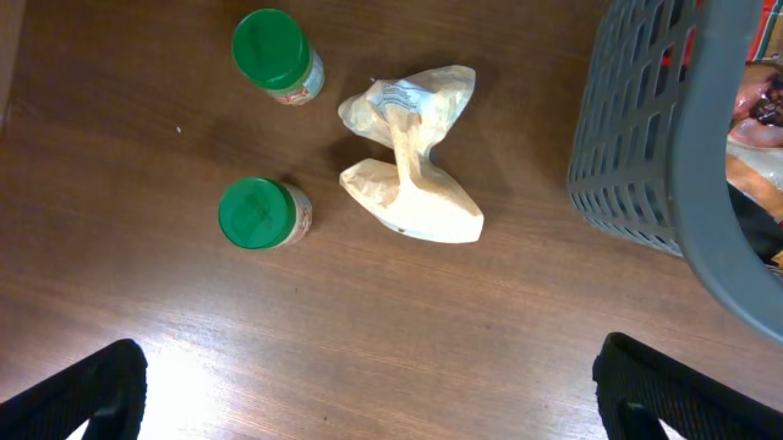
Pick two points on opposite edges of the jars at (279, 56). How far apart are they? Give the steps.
Physical size ≈ 6.5 cm
Endpoints: (247, 78), (308, 38)
Size in the image = sqrt((308 - 247)^2 + (78 - 38)^2) = 73 px
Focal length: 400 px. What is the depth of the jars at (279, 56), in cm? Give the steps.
Distance = focal length * physical size / size in the image = 400 * 6.5 / 73 = 35.6 cm
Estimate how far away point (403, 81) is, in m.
0.38
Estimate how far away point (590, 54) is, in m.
0.41
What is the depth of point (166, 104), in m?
0.45
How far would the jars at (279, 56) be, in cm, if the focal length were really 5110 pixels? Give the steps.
Distance = focal length * physical size / size in the image = 5110 * 6.5 / 73 = 455.0 cm
